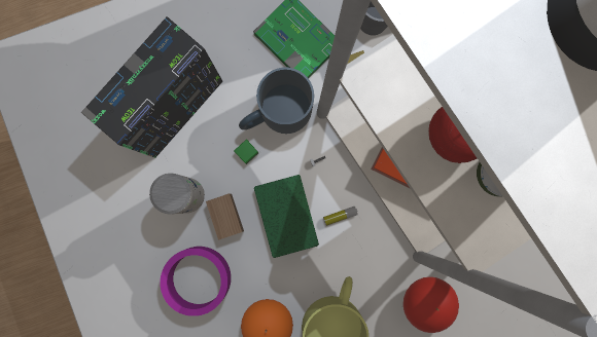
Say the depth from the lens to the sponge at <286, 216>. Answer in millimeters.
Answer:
912 millimetres
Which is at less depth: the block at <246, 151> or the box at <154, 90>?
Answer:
the box
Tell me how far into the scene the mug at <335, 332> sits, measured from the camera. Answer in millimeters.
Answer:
926 millimetres
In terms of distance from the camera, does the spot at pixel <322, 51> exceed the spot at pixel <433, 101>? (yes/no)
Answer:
yes
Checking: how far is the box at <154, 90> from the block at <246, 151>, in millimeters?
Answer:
206 millimetres
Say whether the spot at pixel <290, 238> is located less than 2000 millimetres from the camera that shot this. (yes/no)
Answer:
yes
